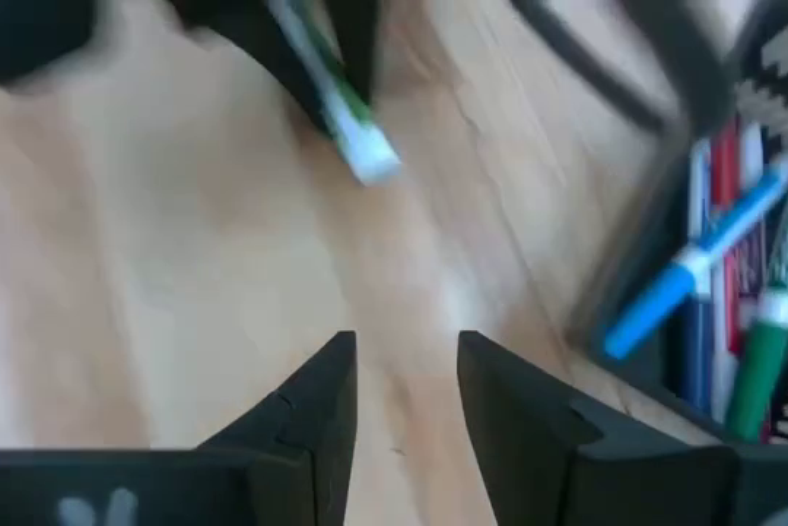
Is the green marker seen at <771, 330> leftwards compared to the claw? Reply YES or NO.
NO.
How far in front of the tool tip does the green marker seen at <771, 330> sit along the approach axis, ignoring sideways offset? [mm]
61 mm.
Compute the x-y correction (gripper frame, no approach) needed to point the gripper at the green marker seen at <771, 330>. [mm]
Right: 142 mm and down: 28 mm.
